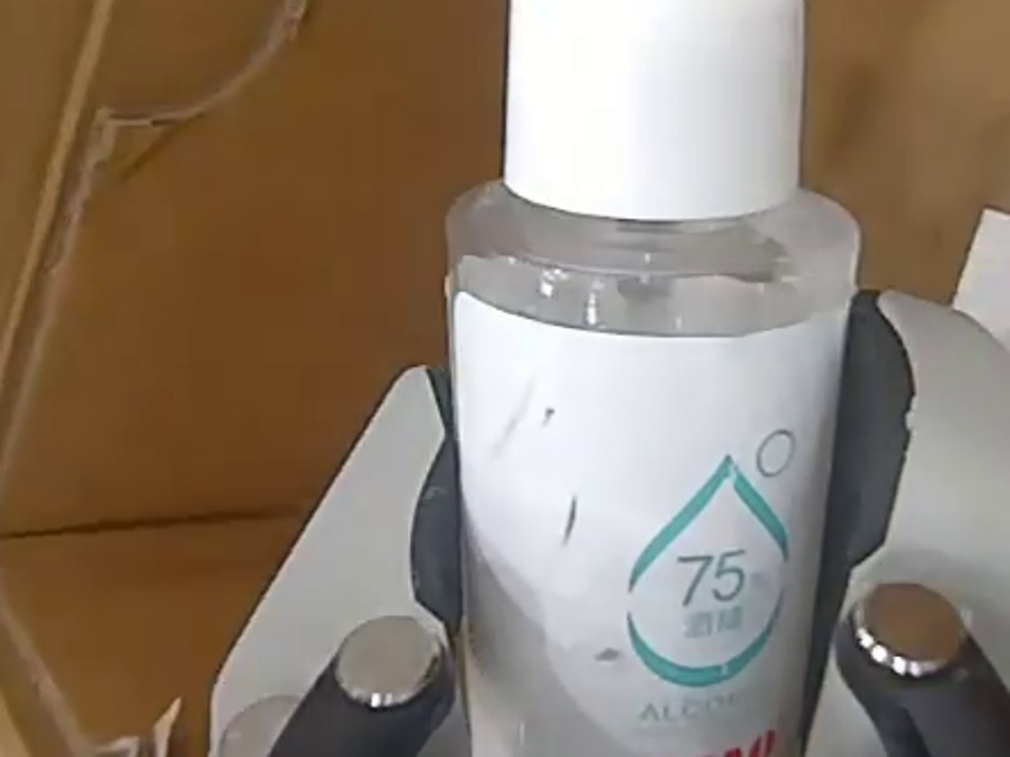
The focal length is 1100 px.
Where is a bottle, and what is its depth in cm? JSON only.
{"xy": [644, 290], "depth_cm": 9.7}
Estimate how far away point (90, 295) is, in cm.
19.5
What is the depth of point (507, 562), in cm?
10.9
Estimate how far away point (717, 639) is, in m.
0.109
